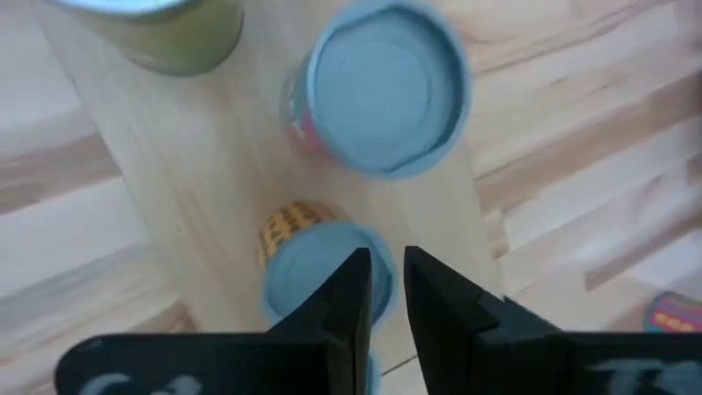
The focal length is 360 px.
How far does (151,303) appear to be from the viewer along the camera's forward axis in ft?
0.77

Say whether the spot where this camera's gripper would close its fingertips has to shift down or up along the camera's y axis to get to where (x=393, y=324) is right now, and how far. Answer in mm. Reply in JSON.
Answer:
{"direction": "down", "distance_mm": 66}

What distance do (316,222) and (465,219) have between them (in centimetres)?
12.4

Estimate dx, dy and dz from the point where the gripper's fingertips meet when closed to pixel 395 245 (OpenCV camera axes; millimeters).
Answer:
(17, 10, 125)

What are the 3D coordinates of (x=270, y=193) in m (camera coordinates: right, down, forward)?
(-0.048, -0.004, 0.204)

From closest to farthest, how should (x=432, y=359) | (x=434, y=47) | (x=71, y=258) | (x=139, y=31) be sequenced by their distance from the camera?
(x=432, y=359) → (x=139, y=31) → (x=434, y=47) → (x=71, y=258)

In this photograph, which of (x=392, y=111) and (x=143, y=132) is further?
(x=143, y=132)

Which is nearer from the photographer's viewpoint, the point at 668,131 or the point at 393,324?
the point at 393,324

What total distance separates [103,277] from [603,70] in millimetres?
433

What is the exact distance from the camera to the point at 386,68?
5.14 inches

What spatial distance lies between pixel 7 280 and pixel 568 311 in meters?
0.46

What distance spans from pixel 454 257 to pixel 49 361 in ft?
0.89

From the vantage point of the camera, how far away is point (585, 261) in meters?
0.36

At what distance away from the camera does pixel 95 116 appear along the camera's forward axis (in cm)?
17.1

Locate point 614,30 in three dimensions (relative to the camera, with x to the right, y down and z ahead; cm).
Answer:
(23.5, -15.4, 31.7)

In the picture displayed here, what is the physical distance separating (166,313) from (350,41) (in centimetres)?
21.6

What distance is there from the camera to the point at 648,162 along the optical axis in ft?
1.18

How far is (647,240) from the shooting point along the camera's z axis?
38.0 centimetres

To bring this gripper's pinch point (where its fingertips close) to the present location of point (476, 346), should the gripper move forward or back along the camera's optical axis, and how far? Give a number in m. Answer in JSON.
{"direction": "back", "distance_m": 0.052}

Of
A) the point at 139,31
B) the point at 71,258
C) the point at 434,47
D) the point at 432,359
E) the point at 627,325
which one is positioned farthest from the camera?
the point at 627,325

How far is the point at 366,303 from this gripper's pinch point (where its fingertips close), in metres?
0.04

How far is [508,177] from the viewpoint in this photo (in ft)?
1.01

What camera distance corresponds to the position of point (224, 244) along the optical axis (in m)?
0.20

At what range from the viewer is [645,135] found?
351mm

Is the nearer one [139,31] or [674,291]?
[139,31]

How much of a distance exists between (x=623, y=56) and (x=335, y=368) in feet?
1.35

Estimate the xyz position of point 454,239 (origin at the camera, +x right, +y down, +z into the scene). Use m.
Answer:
(0.070, 0.027, 0.249)
